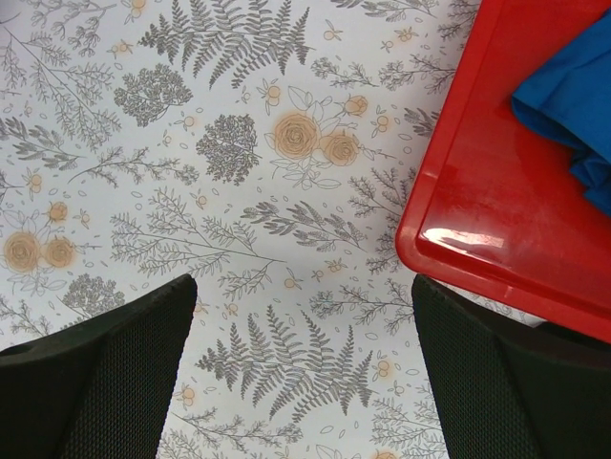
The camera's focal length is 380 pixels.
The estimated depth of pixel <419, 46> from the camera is 310 millimeters.
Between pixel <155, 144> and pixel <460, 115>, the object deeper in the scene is pixel <155, 144>.
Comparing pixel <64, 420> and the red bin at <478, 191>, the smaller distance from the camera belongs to pixel <64, 420>.
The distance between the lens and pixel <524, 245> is 299 millimeters.
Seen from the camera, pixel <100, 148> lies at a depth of 348 millimeters.
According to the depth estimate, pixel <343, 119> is 319 millimeters from the camera.
